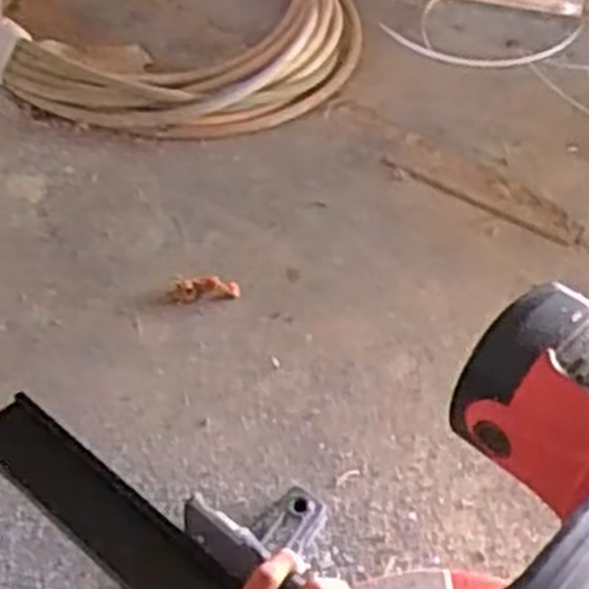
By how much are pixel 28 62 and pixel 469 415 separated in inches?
28.22

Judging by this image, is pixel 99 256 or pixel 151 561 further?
pixel 99 256

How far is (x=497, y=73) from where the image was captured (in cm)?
112.4

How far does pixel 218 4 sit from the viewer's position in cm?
121.9

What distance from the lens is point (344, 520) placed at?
0.74 meters

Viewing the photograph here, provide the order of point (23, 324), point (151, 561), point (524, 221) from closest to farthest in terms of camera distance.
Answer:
point (151, 561)
point (23, 324)
point (524, 221)

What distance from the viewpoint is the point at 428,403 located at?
2.699 feet

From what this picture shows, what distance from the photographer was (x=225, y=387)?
2.694 feet

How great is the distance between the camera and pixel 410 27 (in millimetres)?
1187

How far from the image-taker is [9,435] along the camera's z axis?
673 mm

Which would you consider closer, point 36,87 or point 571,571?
point 571,571

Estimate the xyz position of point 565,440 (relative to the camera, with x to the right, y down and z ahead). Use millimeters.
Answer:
(135, 73, 498)

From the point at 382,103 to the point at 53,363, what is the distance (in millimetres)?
458

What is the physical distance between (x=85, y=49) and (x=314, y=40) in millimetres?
261

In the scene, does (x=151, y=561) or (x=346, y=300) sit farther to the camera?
(x=346, y=300)

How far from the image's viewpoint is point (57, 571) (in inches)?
27.79

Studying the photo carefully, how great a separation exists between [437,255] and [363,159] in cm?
15.3

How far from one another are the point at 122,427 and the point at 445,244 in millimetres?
348

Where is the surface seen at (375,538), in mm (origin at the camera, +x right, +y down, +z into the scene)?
(59, 178, 736)

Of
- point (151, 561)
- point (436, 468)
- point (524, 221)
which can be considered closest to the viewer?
point (151, 561)

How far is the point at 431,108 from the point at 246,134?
19.8 centimetres

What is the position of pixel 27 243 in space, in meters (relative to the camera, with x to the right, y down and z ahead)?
(-0.242, -0.046, 0.926)

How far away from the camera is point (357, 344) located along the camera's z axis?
0.86 m
